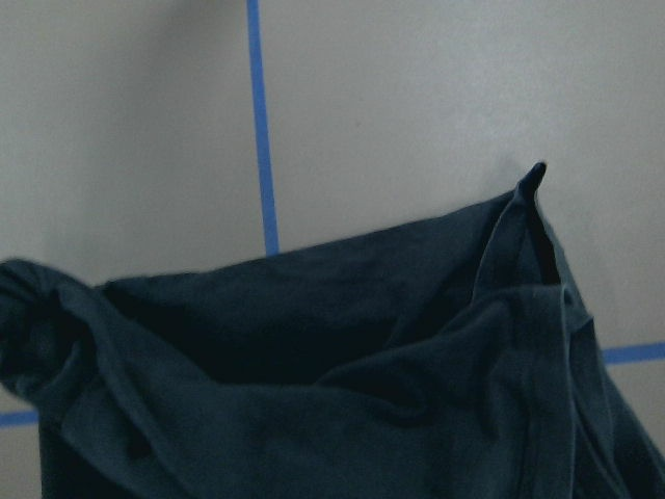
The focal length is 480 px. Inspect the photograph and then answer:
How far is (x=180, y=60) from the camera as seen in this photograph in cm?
39.3

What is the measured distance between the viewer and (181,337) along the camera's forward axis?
1.055 feet

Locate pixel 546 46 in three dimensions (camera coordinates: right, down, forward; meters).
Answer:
(0.153, -0.146, 0.347)

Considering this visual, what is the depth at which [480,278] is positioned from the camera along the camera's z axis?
1.028 feet

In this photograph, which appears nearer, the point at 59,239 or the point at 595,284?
the point at 595,284

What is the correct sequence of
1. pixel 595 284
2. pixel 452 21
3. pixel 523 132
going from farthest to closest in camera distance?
1. pixel 452 21
2. pixel 523 132
3. pixel 595 284

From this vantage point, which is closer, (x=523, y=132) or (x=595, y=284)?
(x=595, y=284)

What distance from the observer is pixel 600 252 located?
304mm

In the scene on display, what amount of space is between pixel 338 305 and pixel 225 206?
11.3 centimetres

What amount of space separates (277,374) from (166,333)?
8.2 centimetres

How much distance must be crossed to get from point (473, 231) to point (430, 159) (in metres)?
0.060

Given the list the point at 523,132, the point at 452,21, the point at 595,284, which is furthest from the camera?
the point at 452,21

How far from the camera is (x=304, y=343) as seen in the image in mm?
309

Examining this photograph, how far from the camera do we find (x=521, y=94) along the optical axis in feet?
1.116

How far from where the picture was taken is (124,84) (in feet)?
1.298

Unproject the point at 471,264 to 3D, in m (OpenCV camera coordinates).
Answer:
(0.091, 0.011, 0.319)

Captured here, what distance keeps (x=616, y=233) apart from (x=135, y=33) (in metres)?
0.402

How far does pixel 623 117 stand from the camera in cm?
32.4

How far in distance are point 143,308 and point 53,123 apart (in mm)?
189

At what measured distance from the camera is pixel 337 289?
0.318 metres

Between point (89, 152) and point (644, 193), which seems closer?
point (644, 193)

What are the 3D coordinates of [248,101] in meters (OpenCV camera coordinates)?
(-0.066, -0.114, 0.373)

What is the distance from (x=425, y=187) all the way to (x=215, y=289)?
0.160 metres
